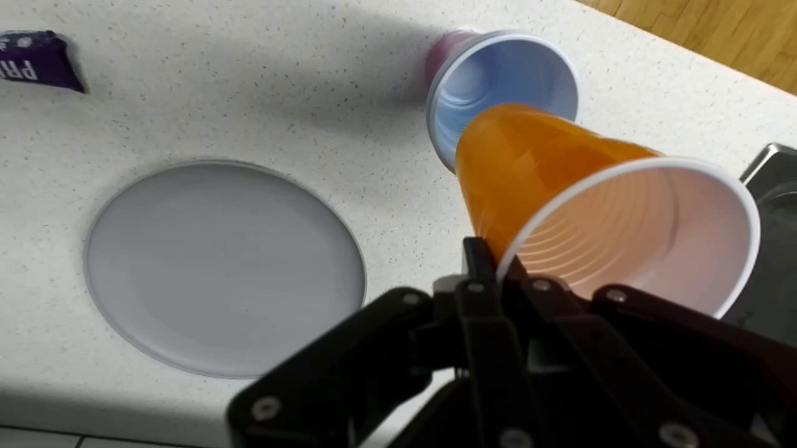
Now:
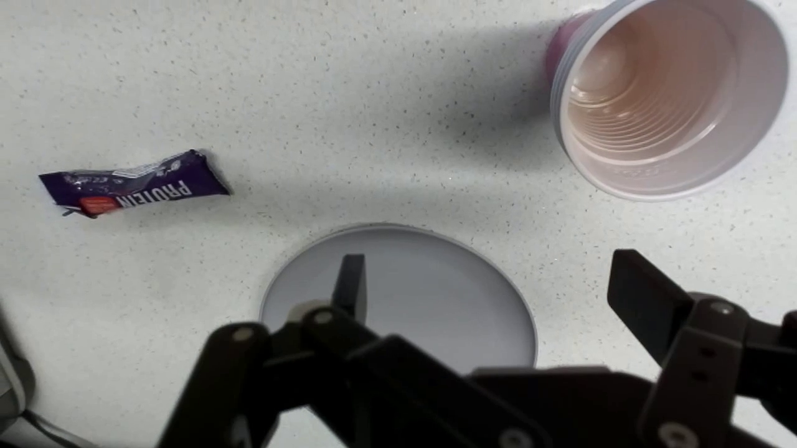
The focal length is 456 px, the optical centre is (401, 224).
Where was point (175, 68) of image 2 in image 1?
out of view
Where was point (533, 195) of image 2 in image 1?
[391, 169]
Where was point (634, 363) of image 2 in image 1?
hidden
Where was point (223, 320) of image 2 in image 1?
[39, 228]
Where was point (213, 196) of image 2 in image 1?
[61, 89]
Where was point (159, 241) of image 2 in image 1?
out of view
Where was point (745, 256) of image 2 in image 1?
hidden
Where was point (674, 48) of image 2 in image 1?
[518, 80]
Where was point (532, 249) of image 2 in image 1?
[379, 215]
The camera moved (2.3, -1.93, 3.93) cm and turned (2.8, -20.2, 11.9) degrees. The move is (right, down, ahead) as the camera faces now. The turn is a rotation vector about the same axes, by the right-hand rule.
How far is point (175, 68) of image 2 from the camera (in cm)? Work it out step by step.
Same point in image 1: out of view, so can't triangulate
Estimated depth ~ 35.2 cm
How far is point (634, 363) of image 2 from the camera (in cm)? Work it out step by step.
Same point in image 1: hidden, so can't triangulate
Estimated depth ~ 42.7 cm
